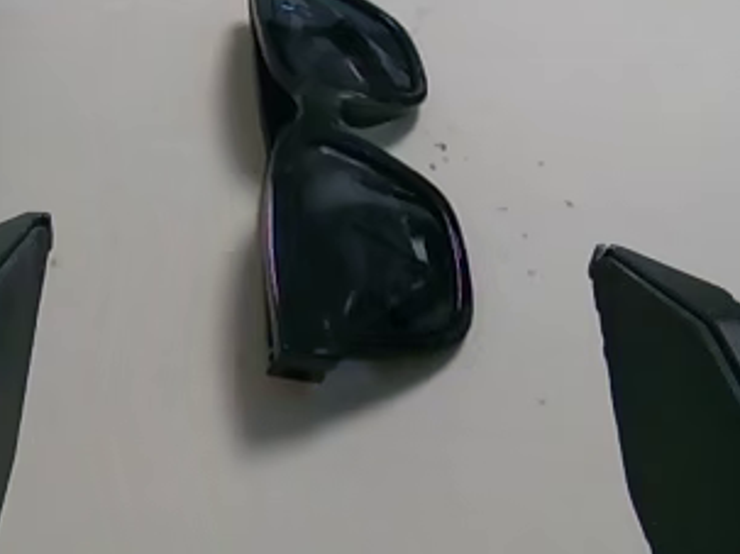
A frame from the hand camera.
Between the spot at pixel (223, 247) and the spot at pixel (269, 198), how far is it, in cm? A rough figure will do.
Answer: 3 cm or so.
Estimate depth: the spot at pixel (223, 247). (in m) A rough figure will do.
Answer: 0.25 m from the camera.
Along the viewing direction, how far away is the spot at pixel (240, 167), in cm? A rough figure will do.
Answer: Roughly 27 cm from the viewpoint.
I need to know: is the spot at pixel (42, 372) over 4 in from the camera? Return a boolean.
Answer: True
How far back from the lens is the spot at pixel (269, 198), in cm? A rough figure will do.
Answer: Estimated at 23 cm.
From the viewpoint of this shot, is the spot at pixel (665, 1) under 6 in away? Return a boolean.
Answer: False
